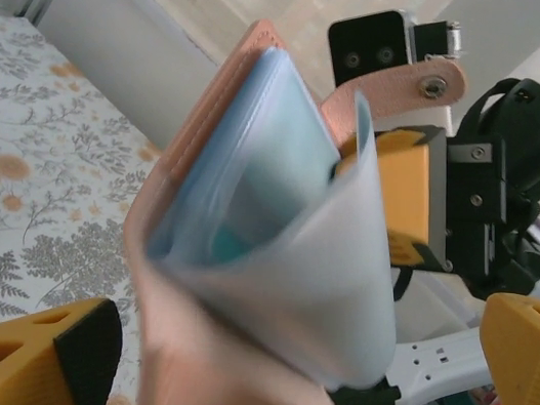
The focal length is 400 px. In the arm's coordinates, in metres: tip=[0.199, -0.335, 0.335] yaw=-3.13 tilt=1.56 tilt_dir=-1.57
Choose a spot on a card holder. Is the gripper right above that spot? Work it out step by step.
Card holder: at (189, 346)
Going straight down, the gripper lands at: (299, 316)
Offset right in the picture ≈ -0.021 m
Offset up in the picture ≈ -0.015 m
Picture right, in the arm's axes = (cos(yaw), sin(yaw)) = (cos(-3.13), sin(-3.13)) = (-1.000, -0.012)
Picture up, in the arm's axes = (-sin(yaw), cos(yaw)) = (0.012, -1.000)
Move = offset right × picture right + offset up × picture up = -0.021 × (-1.000, -0.012) + (-0.015) × (0.012, -1.000) = (0.021, 0.015) m
New position = tip + move = (0.199, -0.335) + (0.021, 0.015) = (0.220, -0.320) m
Length of the move = √(0.021² + 0.015²) = 0.026 m
Lined up (within 0.02 m)? 0.026 ≥ 0.02, so no
